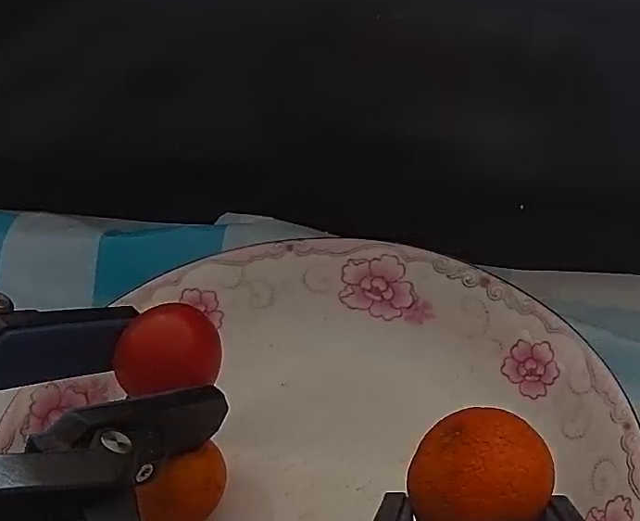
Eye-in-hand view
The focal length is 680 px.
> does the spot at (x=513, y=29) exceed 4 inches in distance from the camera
yes
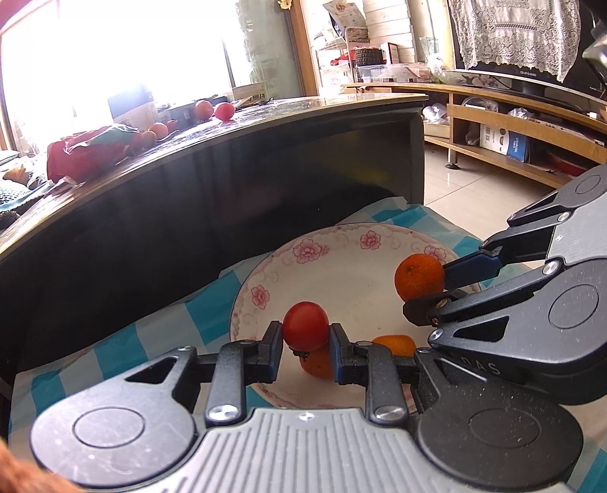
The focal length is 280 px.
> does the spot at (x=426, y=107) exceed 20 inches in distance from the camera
yes
